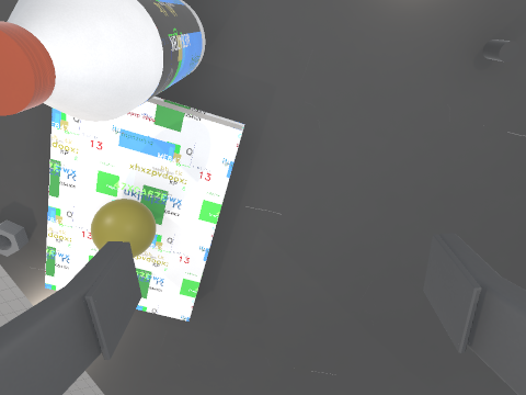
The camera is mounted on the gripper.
Seen from the wrist camera, the book seen at (150, 171) is offset from the fingertips by 121mm left.
Checking the ball seen at (124, 225) against the nut seen at (3, 243), the one nearer my gripper is the ball.
Relative to where the gripper currently aims, the bottle seen at (73, 56) lies 83mm left and 60mm up.
In the gripper's forward direction, the gap from the tips to the book seen at (150, 171) measures 228mm.
